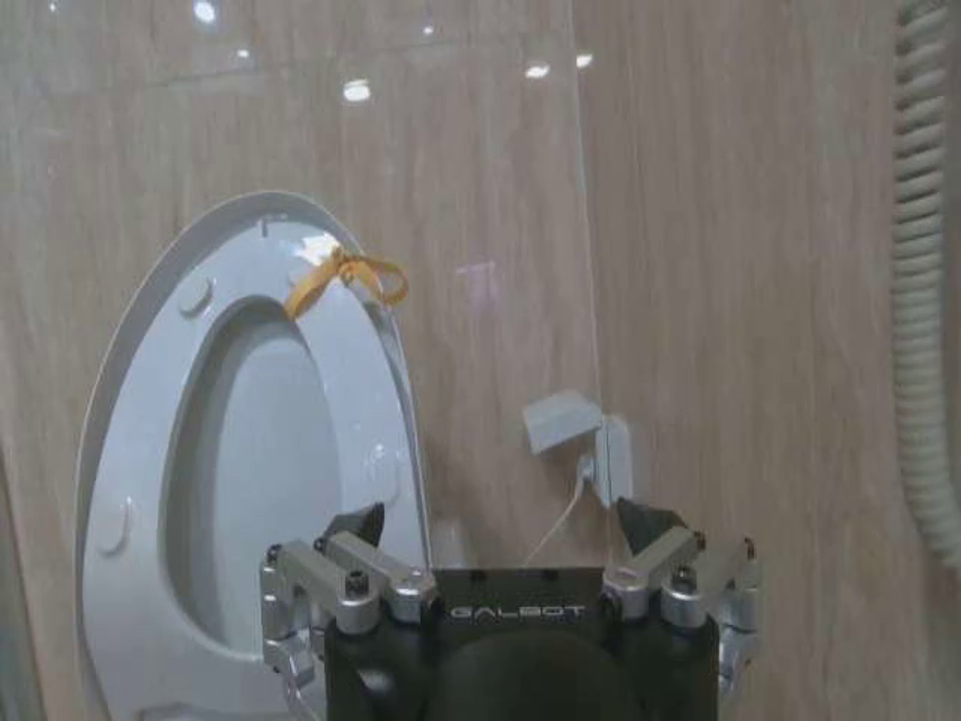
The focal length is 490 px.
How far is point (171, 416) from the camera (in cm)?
55.3
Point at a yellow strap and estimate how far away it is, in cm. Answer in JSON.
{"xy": [341, 266], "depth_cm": 57.7}
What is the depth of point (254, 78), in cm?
82.3
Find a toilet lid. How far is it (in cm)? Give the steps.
Position in the image: (245, 424)
Endpoints: (79, 459), (416, 451)
Apparent span = √((416 − 79)² + (459 − 451)²) = 337 px
Real span ≈ 38.3 cm
Depth = focal length × real span ÷ apparent span = 490 × 38.3 ÷ 337 = 55.7 cm
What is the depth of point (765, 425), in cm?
39.1
